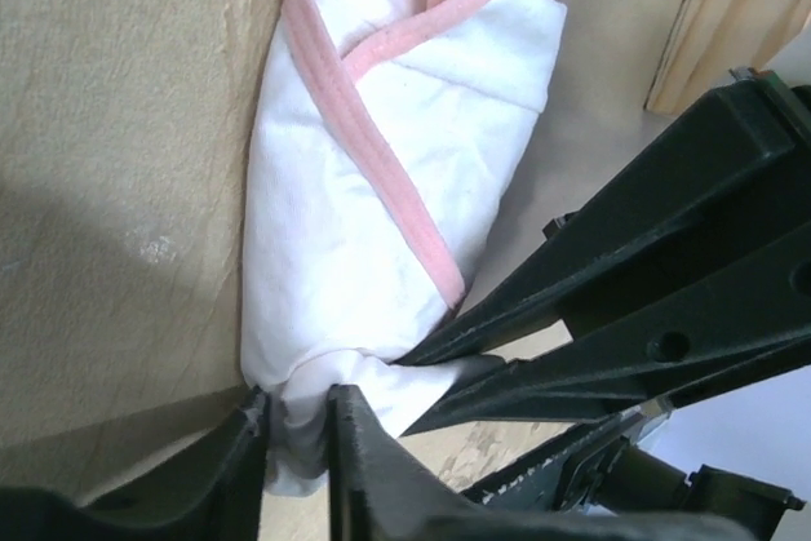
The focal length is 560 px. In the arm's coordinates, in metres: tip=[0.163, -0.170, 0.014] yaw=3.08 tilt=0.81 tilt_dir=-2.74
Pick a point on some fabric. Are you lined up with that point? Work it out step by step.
Fabric: pixel (408, 72)
Spot straight below the gripper: (309, 397)
Error right in the picture ~ 0.037 m
Error up in the picture ~ 0.077 m
Picture right, in the arm's axes = (cos(yaw), sin(yaw)) = (cos(3.08), sin(3.08)) = (-0.998, 0.062)
Picture up, in the arm's axes = (-sin(yaw), cos(yaw)) = (-0.062, -0.998)
Move = error right * picture right + error up * picture up = 0.037 * (-0.998, 0.062) + 0.077 * (-0.062, -0.998) = (-0.042, -0.075) m
Goal = tip + move = (0.163, -0.170) + (-0.042, -0.075) = (0.121, -0.245) m
Length of the move = sqrt((-0.042)**2 + (-0.075)**2) = 0.086 m
Lined up (within 0.02 m)? 0.086 >= 0.02, so no
